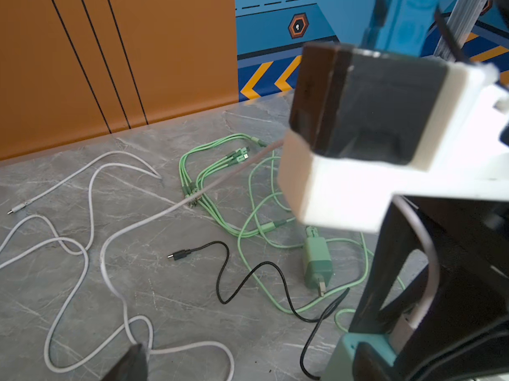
Q: How much more must the gripper move forward for its fingers to be level with the green plug seen at column 317, row 262?
(A) 41 centimeters
(B) 19 centimeters
A: (B)
